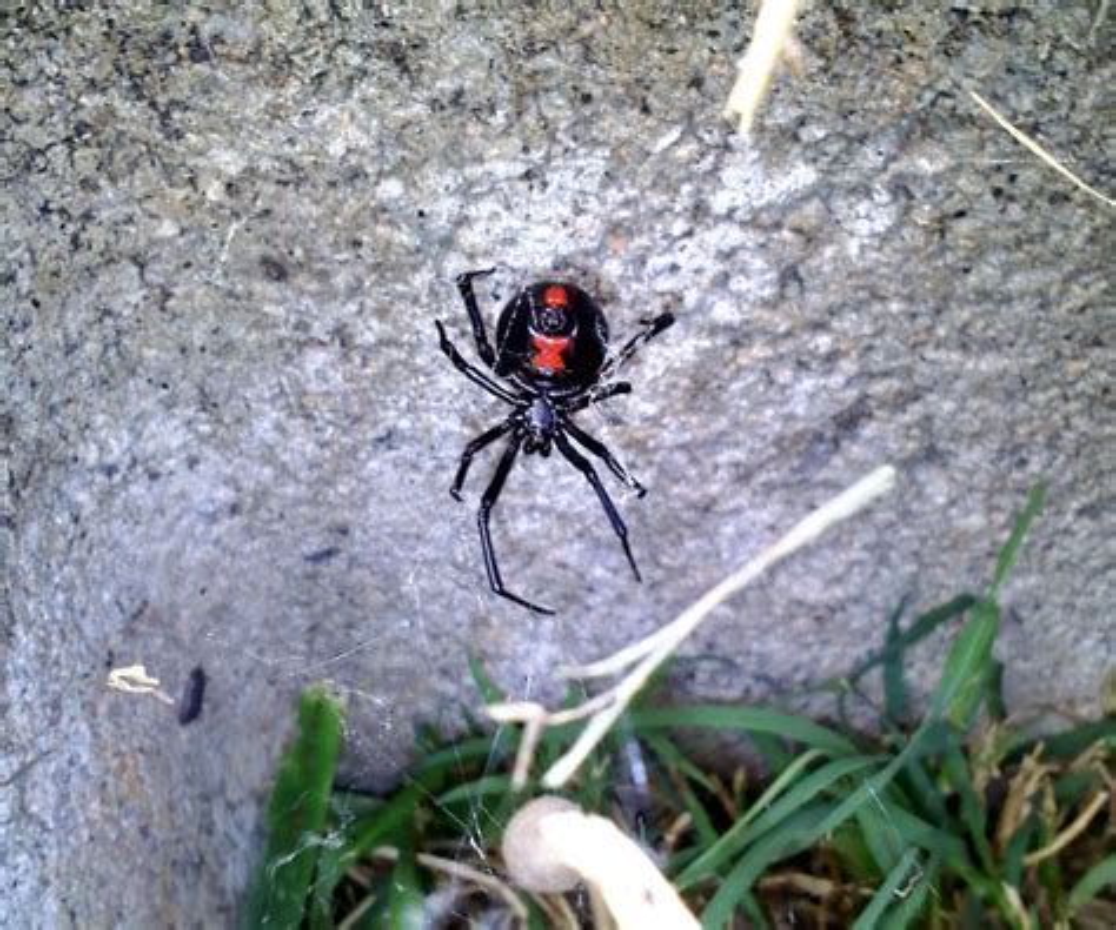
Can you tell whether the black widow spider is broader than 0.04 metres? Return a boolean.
false
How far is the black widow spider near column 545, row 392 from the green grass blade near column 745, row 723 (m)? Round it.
0.05 metres
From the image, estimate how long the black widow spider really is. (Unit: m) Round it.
0.04 metres
